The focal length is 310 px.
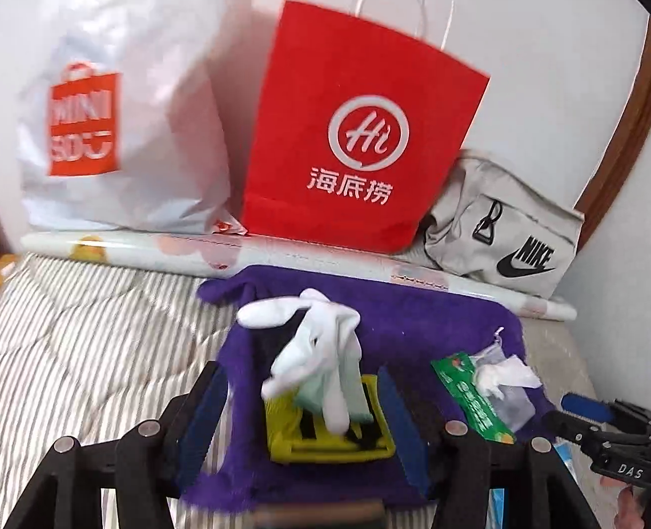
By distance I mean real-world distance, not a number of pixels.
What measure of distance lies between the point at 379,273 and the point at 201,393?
26.5 cm

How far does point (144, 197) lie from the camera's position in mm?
247

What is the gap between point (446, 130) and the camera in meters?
0.301

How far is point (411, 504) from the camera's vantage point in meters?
0.181

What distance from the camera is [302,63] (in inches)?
9.48

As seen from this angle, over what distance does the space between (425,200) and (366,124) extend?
0.127m

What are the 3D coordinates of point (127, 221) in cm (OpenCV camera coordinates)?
(-19.1, -4.6, 25.3)

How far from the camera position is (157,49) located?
0.575 ft

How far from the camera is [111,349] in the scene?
21.2cm

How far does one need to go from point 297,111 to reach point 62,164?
0.232 meters

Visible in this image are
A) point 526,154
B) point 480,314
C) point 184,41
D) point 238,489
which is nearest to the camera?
point 238,489

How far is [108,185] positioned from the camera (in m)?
0.220

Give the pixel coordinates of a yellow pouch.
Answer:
[330,439]

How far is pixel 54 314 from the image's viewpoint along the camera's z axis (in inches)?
8.18

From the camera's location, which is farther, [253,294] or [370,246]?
[370,246]

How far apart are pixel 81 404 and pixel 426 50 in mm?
442

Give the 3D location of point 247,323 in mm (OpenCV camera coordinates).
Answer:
(-60, 45, 228)

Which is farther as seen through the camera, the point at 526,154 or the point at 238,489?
the point at 526,154
